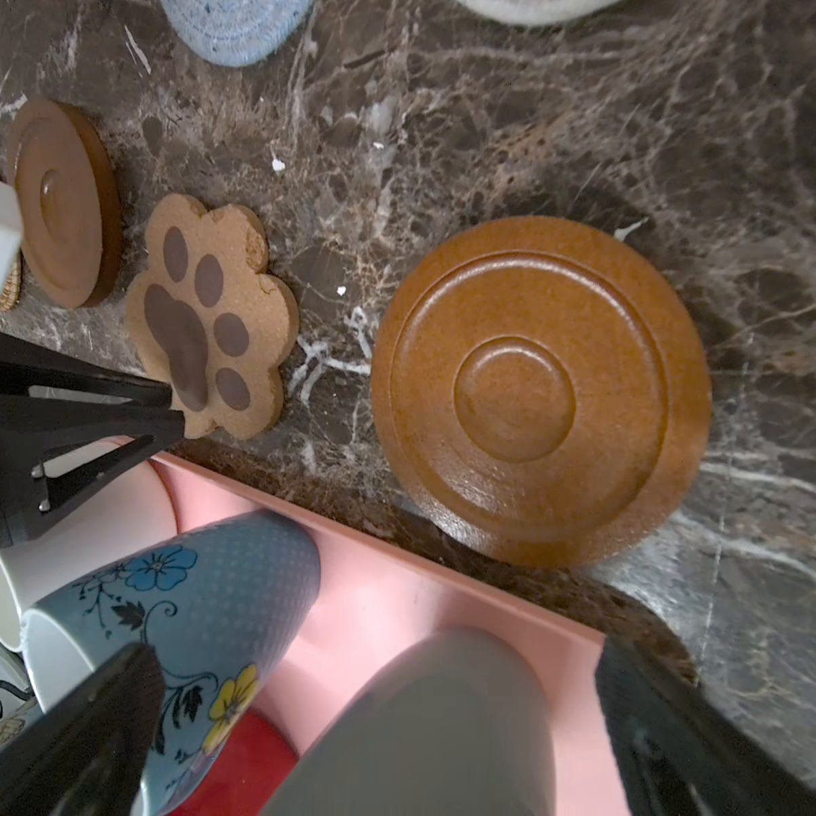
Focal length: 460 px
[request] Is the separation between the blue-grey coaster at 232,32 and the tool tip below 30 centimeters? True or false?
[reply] true
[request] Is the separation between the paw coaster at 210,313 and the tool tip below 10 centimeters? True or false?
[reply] false
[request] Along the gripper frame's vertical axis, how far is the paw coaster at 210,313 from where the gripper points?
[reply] 2.3 centimeters up
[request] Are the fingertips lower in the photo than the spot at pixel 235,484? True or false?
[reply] true
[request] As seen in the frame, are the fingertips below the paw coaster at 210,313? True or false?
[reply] true
